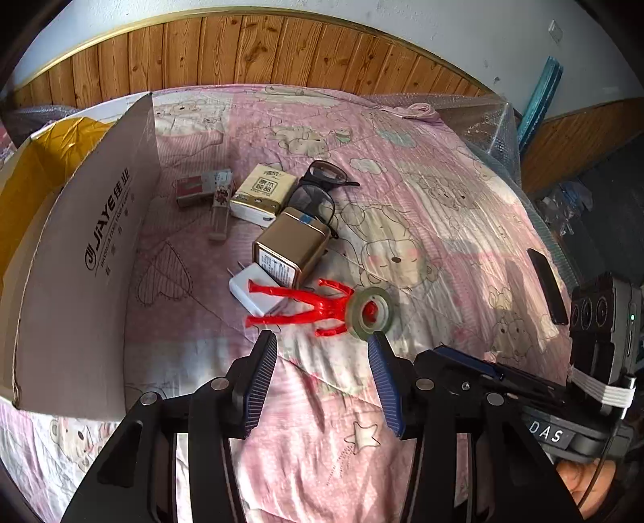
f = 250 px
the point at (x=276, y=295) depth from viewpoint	0.194 m
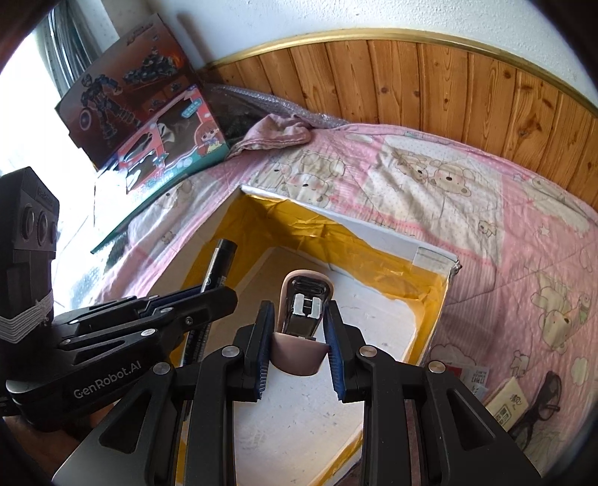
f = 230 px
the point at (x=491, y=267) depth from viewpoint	0.222 m
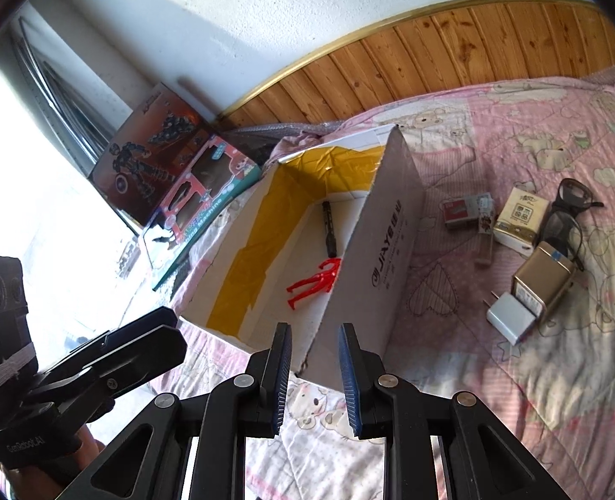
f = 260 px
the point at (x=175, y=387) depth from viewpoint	0.417 m
